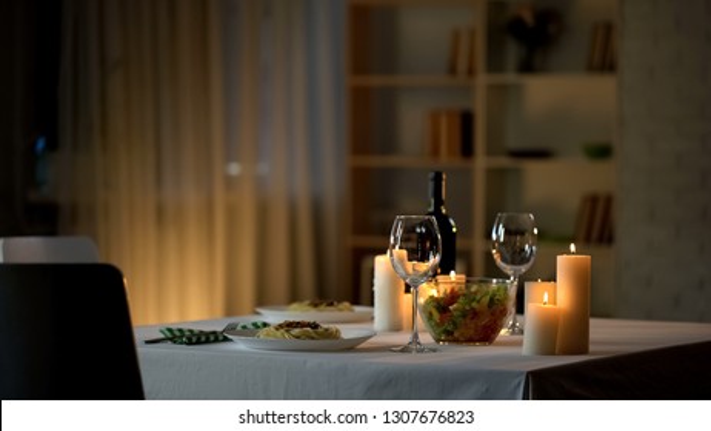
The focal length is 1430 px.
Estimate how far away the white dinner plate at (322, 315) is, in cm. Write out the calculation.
Endpoints: (259, 314), (373, 314)
Actual span: about 22.2 cm
Apparent span = 373 - 259 = 114 px
Distance from the camera = focal length * actual span / apparent span = 1430 * 22.2 / 114 = 278.5 cm
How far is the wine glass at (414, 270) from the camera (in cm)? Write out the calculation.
Endpoints: (414, 215), (414, 353)
Actual span: about 21.7 cm
Apparent span = 353 - 215 = 138 px
Distance from the camera = focal length * actual span / apparent span = 1430 * 21.7 / 138 = 224.9 cm
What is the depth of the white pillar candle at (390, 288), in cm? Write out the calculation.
Endpoints: (387, 254), (387, 332)
Actual span: about 14.2 cm
Apparent span = 332 - 254 = 78 px
Distance from the camera = focal length * actual span / apparent span = 1430 * 14.2 / 78 = 260.3 cm
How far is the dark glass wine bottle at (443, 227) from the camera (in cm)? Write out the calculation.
Endpoints: (432, 172), (451, 271)
Actual span: about 19.6 cm
Apparent span = sqrt((451 - 432)^2 + (271 - 172)^2) = 101 px
Distance from the camera = focal length * actual span / apparent span = 1430 * 19.6 / 101 = 277.5 cm
